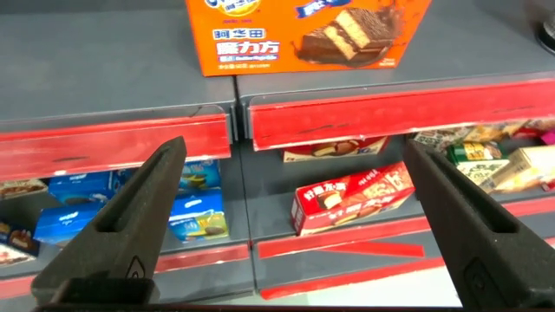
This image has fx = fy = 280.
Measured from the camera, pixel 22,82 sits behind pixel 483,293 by 16.1 centimetres.
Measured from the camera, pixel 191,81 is 25.2 centimetres away.
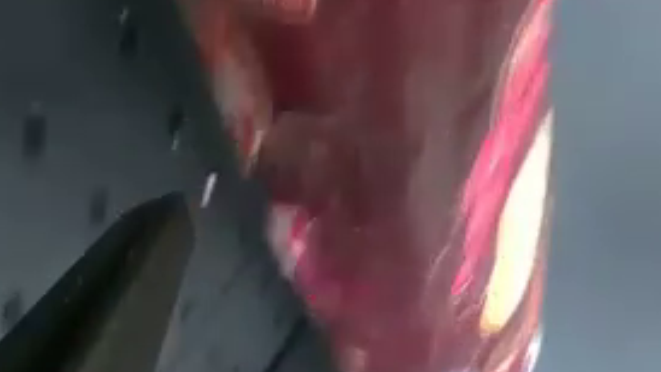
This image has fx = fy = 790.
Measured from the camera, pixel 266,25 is 9.7 centimetres away.
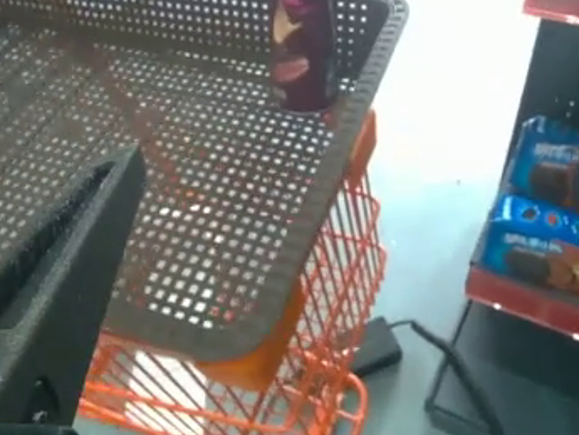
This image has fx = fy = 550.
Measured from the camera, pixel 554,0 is 40.4 centimetres away.
